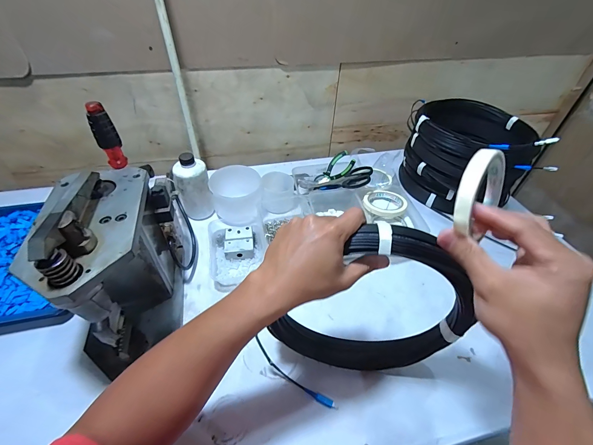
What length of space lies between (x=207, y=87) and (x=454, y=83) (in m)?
0.85

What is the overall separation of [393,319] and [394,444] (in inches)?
7.68

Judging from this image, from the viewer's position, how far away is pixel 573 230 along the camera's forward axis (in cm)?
115.2

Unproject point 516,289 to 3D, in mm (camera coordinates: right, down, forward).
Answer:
(170, 51, 219)

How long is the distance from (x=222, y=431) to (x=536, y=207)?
1.54m

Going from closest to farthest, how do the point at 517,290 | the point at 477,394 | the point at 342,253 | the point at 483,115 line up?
the point at 517,290
the point at 342,253
the point at 477,394
the point at 483,115

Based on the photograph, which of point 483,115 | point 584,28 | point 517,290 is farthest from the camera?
point 584,28

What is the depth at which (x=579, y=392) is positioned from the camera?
0.684 ft

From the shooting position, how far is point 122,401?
27.3 centimetres

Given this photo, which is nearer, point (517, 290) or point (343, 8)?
point (517, 290)

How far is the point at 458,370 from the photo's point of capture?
462 mm

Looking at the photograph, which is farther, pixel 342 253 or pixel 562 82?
pixel 562 82

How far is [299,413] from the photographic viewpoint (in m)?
0.42

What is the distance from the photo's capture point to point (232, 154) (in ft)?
3.18

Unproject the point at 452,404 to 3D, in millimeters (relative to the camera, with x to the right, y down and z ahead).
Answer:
(239, 279, 434)

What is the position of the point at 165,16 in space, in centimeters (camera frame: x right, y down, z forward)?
(-28.3, -44.6, 61.5)

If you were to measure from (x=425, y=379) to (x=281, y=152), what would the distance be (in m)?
0.80

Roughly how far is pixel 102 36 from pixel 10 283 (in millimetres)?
673

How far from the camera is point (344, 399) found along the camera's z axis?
440mm

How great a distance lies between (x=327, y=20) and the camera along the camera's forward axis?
764 millimetres

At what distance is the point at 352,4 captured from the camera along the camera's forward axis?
0.76m

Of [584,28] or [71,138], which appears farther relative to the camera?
[584,28]

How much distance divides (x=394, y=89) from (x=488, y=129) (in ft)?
1.17
